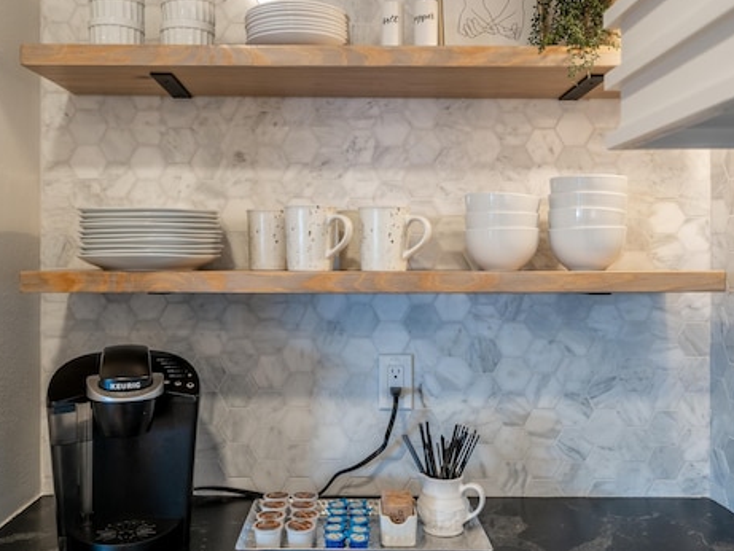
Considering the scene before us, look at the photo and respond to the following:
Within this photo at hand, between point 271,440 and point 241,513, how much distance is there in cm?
16

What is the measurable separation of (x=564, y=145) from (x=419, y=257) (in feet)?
1.31

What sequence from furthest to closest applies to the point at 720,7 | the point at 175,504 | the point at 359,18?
the point at 359,18
the point at 175,504
the point at 720,7

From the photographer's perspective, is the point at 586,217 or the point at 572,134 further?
the point at 572,134

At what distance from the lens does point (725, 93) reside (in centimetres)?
58

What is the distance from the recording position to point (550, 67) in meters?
1.14

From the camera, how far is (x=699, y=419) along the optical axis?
54.8 inches

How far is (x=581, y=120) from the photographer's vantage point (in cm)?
138

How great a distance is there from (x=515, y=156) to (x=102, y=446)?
100cm

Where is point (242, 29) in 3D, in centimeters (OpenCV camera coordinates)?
(-27, -54, 136)

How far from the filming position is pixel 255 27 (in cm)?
116

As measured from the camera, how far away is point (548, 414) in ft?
4.54

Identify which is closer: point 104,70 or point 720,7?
point 720,7

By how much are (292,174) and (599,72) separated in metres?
0.65

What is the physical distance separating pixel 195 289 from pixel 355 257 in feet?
1.24

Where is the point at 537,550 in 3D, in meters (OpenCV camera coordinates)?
(0.31, 0.49, 1.16)

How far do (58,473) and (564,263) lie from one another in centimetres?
98

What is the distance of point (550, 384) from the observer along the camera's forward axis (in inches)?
54.5

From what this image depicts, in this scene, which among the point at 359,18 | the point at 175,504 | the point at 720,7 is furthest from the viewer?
the point at 359,18

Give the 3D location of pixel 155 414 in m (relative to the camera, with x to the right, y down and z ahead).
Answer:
(-0.38, 0.25, 1.15)

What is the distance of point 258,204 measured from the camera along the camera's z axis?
1.37m

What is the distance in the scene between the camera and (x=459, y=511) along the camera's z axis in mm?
1157

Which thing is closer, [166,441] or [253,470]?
[166,441]
